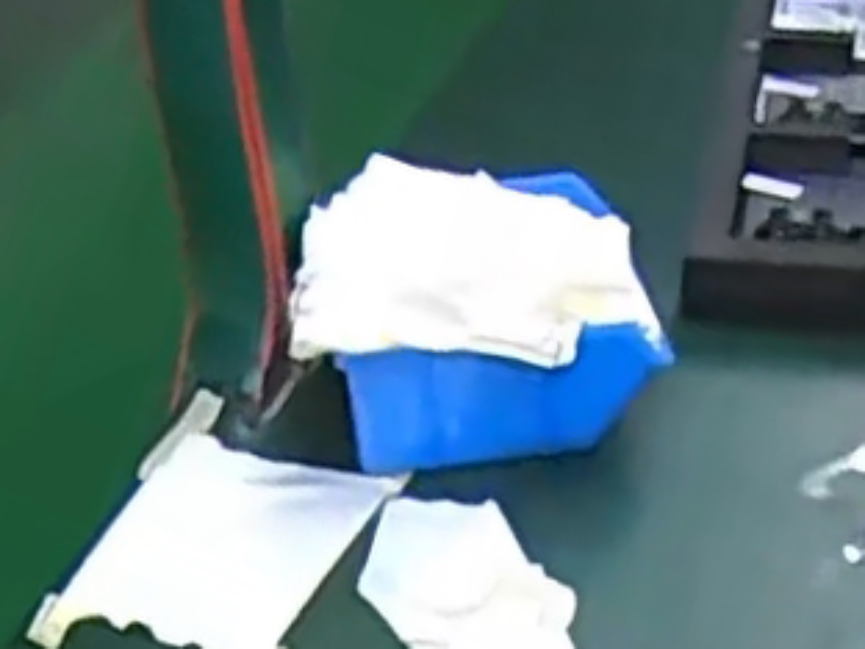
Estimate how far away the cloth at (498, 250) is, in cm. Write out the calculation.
Opposite edges: (287, 302), (657, 316)
Physical span ≈ 15.1 cm
Apparent span = sqrt((657 - 287)^2 + (316 - 302)^2) = 370 px
Focal length ≈ 1640 px
Distance from the camera = focal length * physical span / apparent span = 1640 * 15.1 / 370 = 66.9 cm
